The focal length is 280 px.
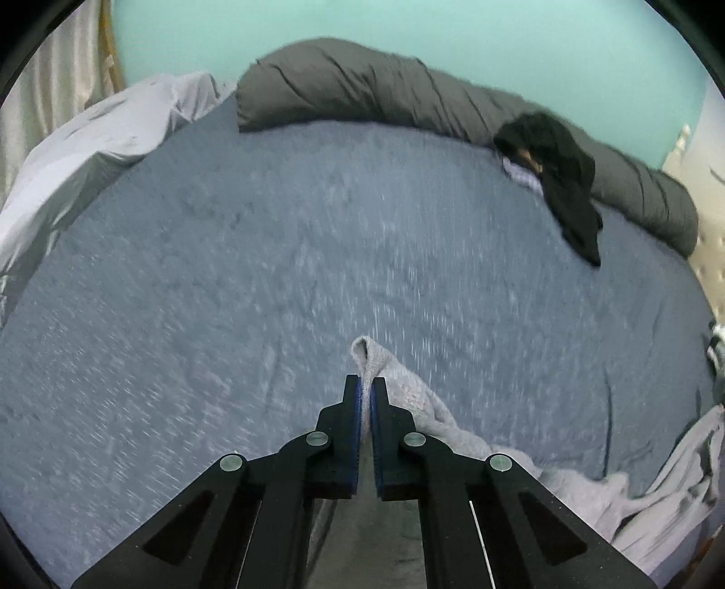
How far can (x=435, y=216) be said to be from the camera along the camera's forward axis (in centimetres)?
40.5

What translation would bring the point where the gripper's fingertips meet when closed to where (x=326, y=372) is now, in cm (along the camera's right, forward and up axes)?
(-3.3, 11.6, -2.2)

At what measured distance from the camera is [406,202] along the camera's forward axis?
416mm

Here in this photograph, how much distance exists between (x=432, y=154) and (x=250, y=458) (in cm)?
62.7

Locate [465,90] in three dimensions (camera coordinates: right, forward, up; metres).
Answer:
(0.279, 0.553, 0.599)

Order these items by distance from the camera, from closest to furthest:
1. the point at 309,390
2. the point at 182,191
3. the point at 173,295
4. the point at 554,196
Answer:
the point at 309,390 < the point at 173,295 < the point at 182,191 < the point at 554,196

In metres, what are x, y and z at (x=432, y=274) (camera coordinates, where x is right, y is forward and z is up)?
(0.085, 0.334, 0.043)

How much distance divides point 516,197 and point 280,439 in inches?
23.58

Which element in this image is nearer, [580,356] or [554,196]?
[580,356]

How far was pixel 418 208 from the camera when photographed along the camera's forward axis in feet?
1.349

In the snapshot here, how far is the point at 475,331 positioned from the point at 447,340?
38 millimetres

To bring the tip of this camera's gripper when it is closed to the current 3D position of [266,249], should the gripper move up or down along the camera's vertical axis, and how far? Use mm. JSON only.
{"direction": "up", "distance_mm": 109}

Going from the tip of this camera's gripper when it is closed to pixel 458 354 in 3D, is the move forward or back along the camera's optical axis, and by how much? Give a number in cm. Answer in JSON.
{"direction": "forward", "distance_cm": 14.4}

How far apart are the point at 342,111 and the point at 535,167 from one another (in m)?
0.497

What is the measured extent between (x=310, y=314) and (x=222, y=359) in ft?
0.325

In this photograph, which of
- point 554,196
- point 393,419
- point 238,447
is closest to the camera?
point 393,419

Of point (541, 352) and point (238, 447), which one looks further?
point (541, 352)

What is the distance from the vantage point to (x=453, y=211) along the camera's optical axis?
41.8cm

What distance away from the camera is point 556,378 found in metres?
0.269

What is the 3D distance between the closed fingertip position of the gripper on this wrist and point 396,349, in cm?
14.2

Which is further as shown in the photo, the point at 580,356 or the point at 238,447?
the point at 580,356

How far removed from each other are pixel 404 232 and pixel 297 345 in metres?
0.217

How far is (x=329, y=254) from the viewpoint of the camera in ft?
1.087

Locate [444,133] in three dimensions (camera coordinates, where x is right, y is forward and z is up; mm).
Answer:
(208, 590, 448)

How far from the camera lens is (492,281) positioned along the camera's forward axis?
34.1 cm

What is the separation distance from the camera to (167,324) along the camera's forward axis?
24.5cm

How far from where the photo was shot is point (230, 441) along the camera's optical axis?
196 millimetres
